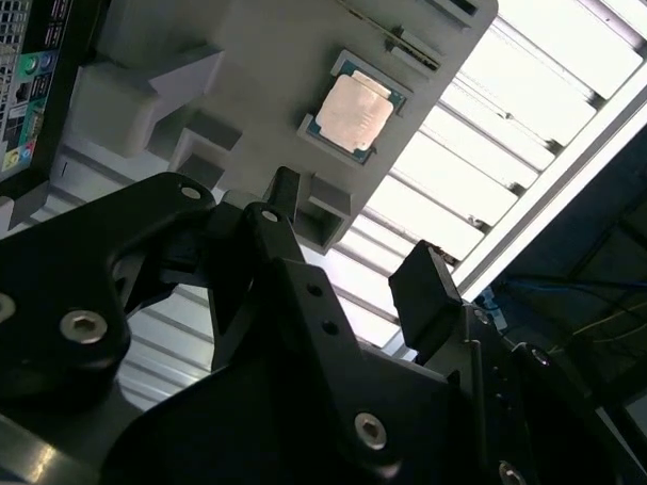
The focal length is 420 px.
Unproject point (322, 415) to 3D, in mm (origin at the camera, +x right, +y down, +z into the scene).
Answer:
(0, 25, 62)

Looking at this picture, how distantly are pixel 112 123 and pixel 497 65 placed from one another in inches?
9.73

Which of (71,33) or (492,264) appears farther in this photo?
(492,264)

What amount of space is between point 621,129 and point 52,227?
35.9 centimetres

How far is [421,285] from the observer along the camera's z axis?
0.137m

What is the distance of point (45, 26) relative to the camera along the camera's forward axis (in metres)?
0.249

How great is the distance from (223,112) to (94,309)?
0.262 m

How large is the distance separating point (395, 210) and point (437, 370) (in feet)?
0.806

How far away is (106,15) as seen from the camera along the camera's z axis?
0.274 meters

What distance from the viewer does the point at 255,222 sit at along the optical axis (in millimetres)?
106

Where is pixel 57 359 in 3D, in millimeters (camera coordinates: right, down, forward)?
(-35, 16, 55)

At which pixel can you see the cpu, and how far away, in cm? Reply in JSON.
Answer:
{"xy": [355, 113], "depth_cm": 28.5}

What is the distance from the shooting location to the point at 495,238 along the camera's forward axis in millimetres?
351

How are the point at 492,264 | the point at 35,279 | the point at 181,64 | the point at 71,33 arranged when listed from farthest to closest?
the point at 492,264 → the point at 71,33 → the point at 181,64 → the point at 35,279

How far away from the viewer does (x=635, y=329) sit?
1.412 meters

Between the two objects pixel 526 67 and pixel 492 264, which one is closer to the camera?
pixel 526 67

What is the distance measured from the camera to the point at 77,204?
1.147 feet

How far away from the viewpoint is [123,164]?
33.1 cm
